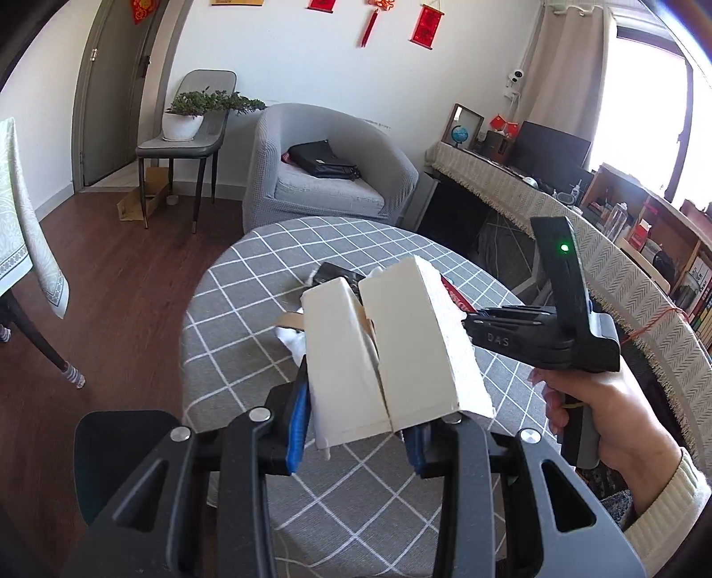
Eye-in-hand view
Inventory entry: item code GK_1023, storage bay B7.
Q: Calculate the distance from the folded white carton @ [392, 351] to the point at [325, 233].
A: Around 30 centimeters.
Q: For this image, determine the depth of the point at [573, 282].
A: Around 13 centimeters.
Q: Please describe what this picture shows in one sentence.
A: In a furnished room, a black gripper holds a white, box-like object above a round table with a grey checked covering, while a person's hand holds a black device at the right.
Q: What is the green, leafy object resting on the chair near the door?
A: It is a potted plant.
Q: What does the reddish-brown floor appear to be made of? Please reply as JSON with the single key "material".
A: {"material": "wood"}
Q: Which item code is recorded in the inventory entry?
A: The recorded item code is GK_1023.
